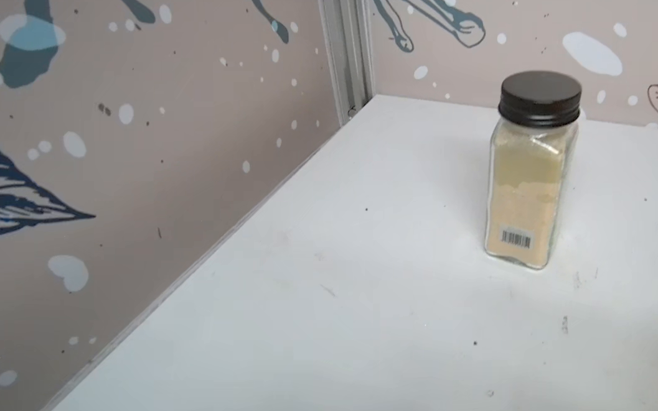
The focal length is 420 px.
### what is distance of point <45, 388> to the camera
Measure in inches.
approximately 12.1 inches

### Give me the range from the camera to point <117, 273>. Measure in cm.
approximately 33.6 centimeters

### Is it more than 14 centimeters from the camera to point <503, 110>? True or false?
true

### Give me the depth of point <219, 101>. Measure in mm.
approximately 387 millimeters

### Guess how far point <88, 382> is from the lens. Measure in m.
approximately 0.257 meters

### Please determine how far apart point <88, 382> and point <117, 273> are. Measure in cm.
approximately 9.2 centimeters

